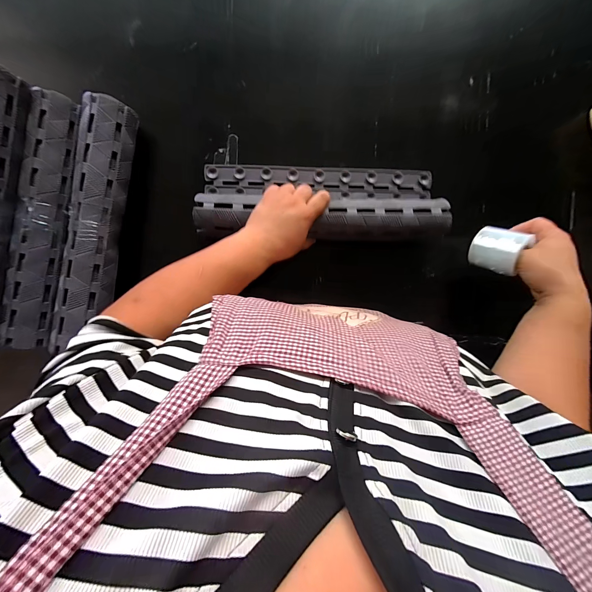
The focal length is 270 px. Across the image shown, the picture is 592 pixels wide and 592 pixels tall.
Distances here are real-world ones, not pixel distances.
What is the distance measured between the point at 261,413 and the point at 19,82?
1.878 ft

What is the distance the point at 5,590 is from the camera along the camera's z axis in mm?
109

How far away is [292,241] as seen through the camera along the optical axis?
39.8cm

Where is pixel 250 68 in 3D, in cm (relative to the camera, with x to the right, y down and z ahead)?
(-7.9, -39.9, 47.9)

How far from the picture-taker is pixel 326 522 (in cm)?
14.2

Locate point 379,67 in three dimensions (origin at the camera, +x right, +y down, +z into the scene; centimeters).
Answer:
(15.0, -40.9, 48.9)

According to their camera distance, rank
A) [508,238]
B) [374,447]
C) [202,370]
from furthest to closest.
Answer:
[508,238], [202,370], [374,447]

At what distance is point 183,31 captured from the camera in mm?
494

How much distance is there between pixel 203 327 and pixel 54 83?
0.81 metres

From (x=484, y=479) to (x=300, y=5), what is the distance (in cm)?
72.0

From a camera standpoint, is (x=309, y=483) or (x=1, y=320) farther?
(x=1, y=320)

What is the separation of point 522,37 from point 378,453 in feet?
2.45

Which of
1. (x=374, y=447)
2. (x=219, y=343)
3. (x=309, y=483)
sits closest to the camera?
(x=309, y=483)

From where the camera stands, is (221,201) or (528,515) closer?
(528,515)

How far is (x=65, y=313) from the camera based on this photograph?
1.384ft

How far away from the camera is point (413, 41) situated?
493 millimetres

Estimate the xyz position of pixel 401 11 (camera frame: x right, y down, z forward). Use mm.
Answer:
(192, -517, 495)

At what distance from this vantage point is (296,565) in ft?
0.42

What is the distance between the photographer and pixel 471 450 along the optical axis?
18.9 cm

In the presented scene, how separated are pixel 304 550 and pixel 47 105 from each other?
62.1 centimetres

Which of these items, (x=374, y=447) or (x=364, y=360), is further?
(x=364, y=360)

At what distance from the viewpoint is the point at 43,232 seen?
0.43 meters

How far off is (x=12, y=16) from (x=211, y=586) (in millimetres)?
1038
